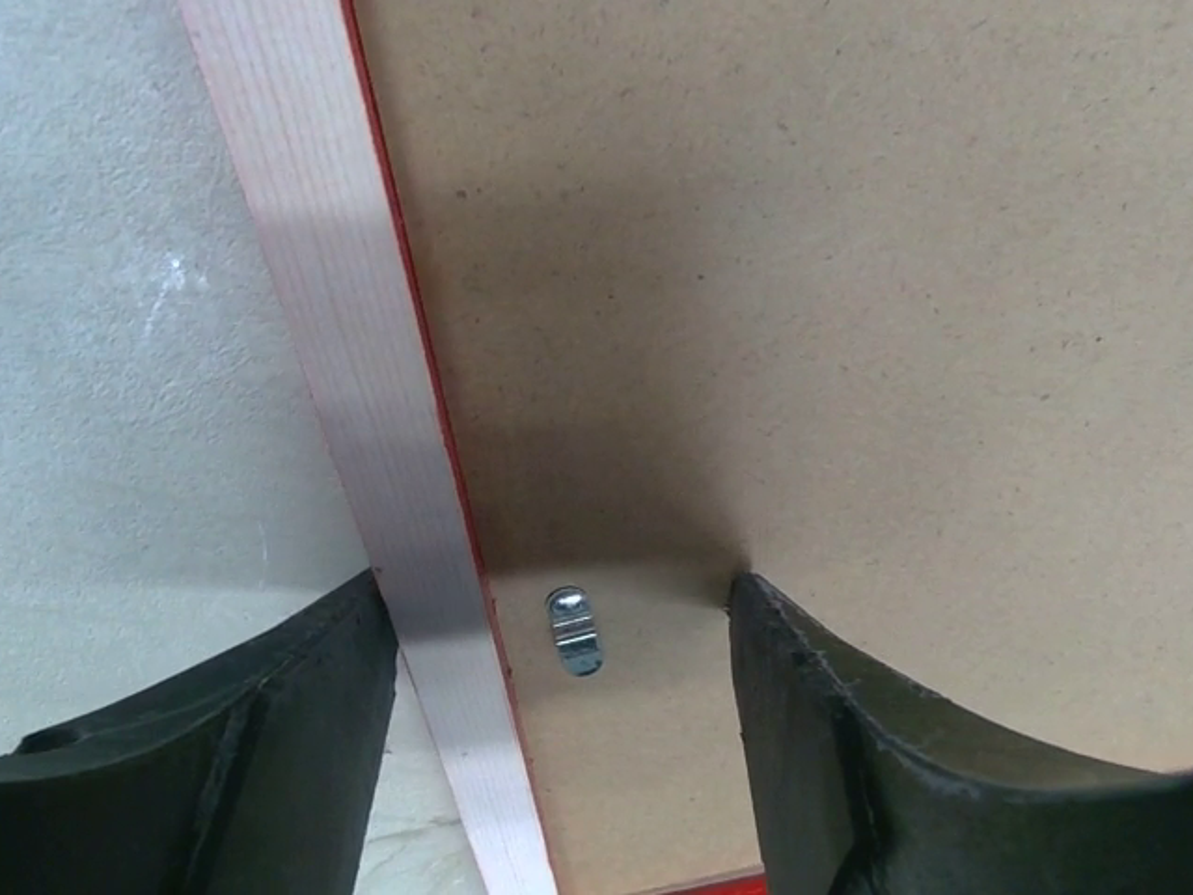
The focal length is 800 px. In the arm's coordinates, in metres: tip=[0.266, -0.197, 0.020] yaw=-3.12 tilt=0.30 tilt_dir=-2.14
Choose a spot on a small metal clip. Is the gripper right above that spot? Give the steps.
Small metal clip: pixel (573, 625)
Where the gripper would land: (564, 571)
Gap right in the image ≈ 0.002 m
Gap up in the image ≈ -0.015 m
Image right, in the arm's axes = (cos(yaw), sin(yaw)) = (cos(-3.12), sin(-3.12)) = (-1.000, -0.022)
Image up, in the arm's axes = (-sin(yaw), cos(yaw)) = (0.022, -1.000)
Move = gap right × image right + gap up × image up = 0.002 × (-1.000, -0.022) + (-0.015) × (0.022, -1.000) = (-0.002, 0.015) m
Target = tip + move = (0.266, -0.197) + (-0.002, 0.015) = (0.264, -0.182) m
Distance to move = √((-0.002)² + 0.015²) = 0.015 m
Lined up (within 0.02 m)? 0.015 < 0.02, so yes
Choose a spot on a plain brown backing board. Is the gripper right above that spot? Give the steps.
Plain brown backing board: pixel (903, 278)
Where the gripper would land: (564, 571)
Gap right in the image ≈ 0.053 m
Gap up in the image ≈ 0.057 m
Image right, in the arm's axes = (cos(yaw), sin(yaw)) = (cos(-3.12), sin(-3.12)) = (-1.000, -0.022)
Image up, in the arm's axes = (-sin(yaw), cos(yaw)) = (0.022, -1.000)
Move = gap right × image right + gap up × image up = 0.053 × (-1.000, -0.022) + 0.057 × (0.022, -1.000) = (-0.052, -0.058) m
Target = tip + move = (0.266, -0.197) + (-0.052, -0.058) = (0.214, -0.255) m
Distance to move = √((-0.052)² + (-0.058)²) = 0.078 m
Lined up (within 0.02 m)? 0.078 ≥ 0.02, so no
